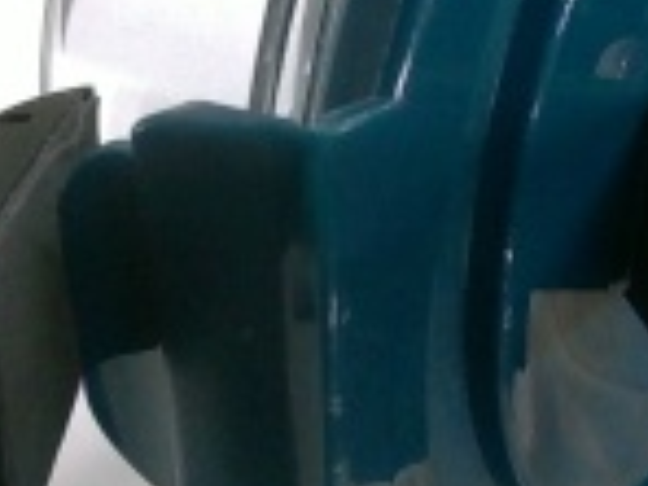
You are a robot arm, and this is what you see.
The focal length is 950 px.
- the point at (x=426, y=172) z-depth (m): 0.086
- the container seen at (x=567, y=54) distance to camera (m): 0.094
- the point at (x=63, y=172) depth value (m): 0.094
